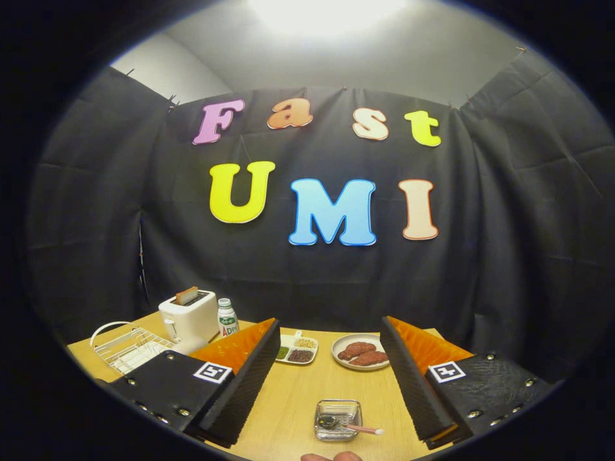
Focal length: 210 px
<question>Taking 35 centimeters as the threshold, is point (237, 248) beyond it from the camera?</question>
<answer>Yep.</answer>
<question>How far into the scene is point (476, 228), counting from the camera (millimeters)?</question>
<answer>Approximately 726 millimeters.</answer>
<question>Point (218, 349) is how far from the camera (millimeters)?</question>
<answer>Approximately 91 millimeters.</answer>
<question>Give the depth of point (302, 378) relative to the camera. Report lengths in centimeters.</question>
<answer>Approximately 41.0 centimeters.</answer>
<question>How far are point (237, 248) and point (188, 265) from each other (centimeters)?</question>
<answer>Approximately 28.5 centimeters.</answer>
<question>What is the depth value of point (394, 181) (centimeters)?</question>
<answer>Approximately 82.5 centimeters.</answer>
